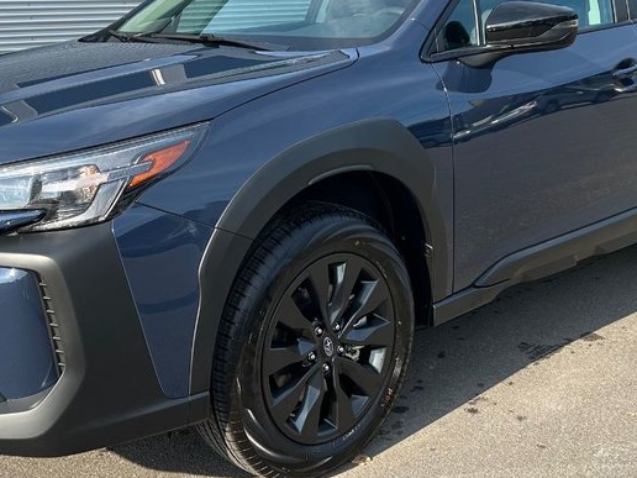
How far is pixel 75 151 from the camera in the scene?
6.98 feet

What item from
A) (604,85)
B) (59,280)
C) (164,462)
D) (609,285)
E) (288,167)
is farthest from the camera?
(609,285)

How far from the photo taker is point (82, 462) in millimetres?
2856

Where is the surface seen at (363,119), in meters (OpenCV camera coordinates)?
(0.13, -0.36, 2.64)

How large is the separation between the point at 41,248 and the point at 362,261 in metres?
1.02

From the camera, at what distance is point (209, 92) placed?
2421mm

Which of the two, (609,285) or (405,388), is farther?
(609,285)

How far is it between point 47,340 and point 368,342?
1.05 metres

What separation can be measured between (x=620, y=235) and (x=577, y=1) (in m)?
0.97

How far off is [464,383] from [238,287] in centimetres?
134

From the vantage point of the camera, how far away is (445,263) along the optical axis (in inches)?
118

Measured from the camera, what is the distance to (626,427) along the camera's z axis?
3.12m

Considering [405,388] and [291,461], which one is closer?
[291,461]

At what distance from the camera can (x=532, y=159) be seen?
320 centimetres

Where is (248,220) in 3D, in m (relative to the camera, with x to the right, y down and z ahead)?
(-0.18, -0.05, 2.34)

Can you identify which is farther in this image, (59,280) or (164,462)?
(164,462)

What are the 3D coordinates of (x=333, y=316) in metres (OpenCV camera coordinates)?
(0.04, 0.23, 2.68)

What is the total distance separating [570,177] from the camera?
11.1 feet

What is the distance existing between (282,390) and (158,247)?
0.66 meters

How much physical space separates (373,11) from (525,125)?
0.66m

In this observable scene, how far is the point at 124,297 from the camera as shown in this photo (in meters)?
2.15

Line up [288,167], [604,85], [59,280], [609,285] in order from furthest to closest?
[609,285] → [604,85] → [288,167] → [59,280]

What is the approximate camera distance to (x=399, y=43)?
2.85 m
